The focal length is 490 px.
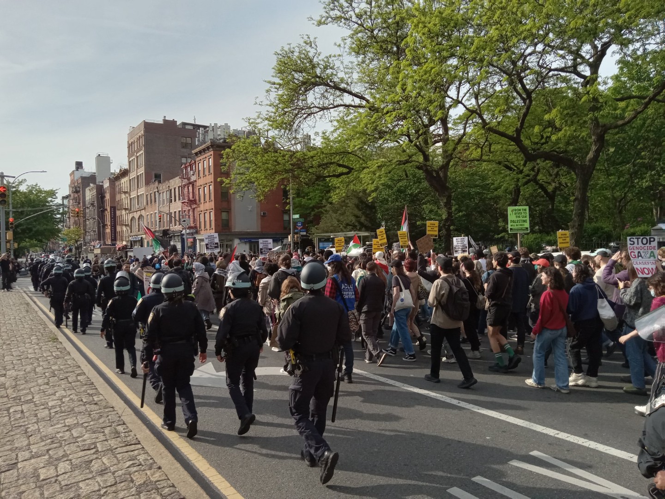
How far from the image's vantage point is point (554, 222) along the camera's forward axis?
108 feet

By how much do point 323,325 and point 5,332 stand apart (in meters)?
11.7

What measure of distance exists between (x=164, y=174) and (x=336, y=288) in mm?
72571

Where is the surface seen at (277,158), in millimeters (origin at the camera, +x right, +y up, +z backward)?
(-2788, 4584, -24969)

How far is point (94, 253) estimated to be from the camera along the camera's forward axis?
239ft

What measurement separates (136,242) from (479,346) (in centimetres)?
7605

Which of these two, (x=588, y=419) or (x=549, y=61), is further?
(x=549, y=61)

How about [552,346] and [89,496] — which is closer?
[89,496]

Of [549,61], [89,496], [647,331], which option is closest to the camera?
[647,331]

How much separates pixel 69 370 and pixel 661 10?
20168 mm

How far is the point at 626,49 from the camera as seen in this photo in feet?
60.5

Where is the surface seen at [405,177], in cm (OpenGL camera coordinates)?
(507, 498, -3425)

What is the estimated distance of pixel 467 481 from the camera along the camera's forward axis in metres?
4.20

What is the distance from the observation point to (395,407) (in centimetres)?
622

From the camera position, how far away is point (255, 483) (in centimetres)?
425

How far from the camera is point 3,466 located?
470cm

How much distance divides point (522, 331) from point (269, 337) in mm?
5023

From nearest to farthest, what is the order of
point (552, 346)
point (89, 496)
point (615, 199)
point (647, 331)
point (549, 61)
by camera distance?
1. point (647, 331)
2. point (89, 496)
3. point (552, 346)
4. point (549, 61)
5. point (615, 199)

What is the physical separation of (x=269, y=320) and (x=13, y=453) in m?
6.52

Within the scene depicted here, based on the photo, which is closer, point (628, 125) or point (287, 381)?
point (287, 381)

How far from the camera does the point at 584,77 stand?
18578 millimetres

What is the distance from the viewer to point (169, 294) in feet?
17.3

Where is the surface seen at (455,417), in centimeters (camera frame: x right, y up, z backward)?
(144, -197, -579)
